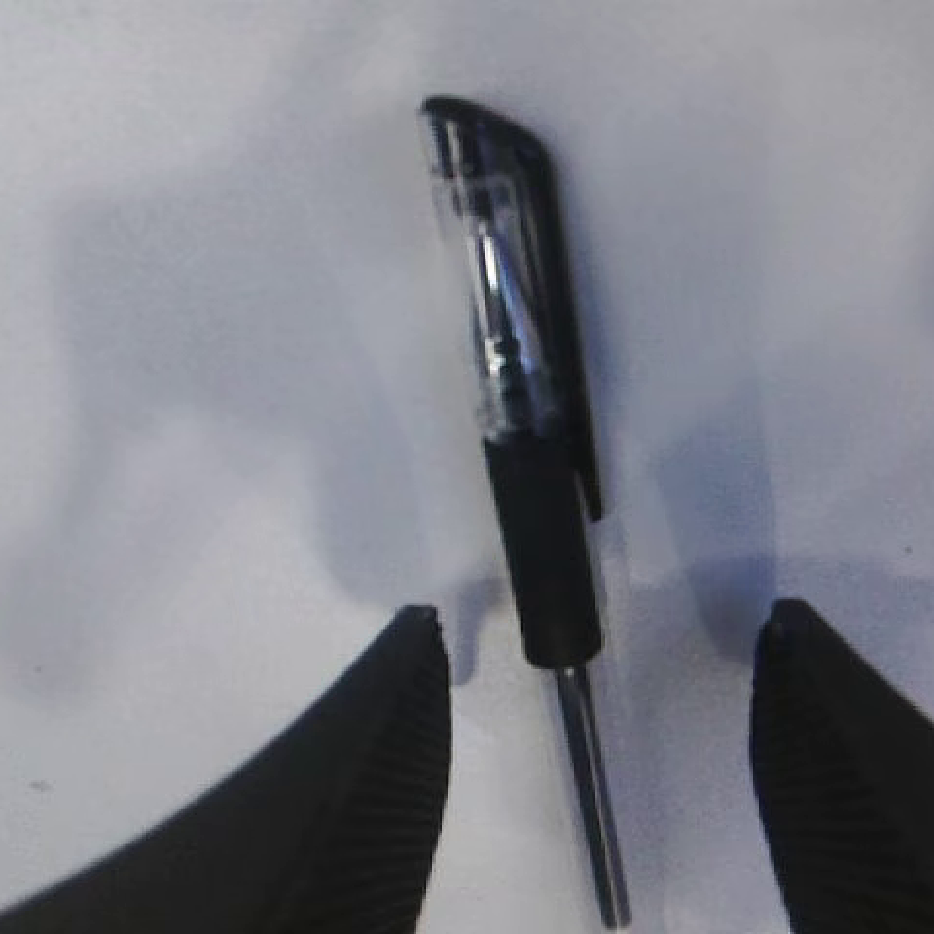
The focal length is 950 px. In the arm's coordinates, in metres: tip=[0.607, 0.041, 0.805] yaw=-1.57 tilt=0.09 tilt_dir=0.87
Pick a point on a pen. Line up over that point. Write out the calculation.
Pen: pixel (534, 489)
Going straight down, the gripper lands at: (595, 631)
Error right in the image ≈ -0.008 m
Error up in the image ≈ 0.020 m
Image right, in the arm's axes = (cos(yaw), sin(yaw)) = (cos(-1.57), sin(-1.57)) = (0.001, -1.000)
Image up, in the arm's axes = (-sin(yaw), cos(yaw)) = (1.000, 0.001)
Move = error right * image right + error up * image up = -0.008 * (0.001, -1.000) + 0.020 * (1.000, 0.001) = (0.020, 0.008) m
Target = tip + move = (0.607, 0.041) + (0.020, 0.008) = (0.627, 0.049) m
Length of the move = sqrt(0.020^2 + 0.008^2) = 0.022 m
Already lined up (within 0.02 m)? 0.022 >= 0.02, so no
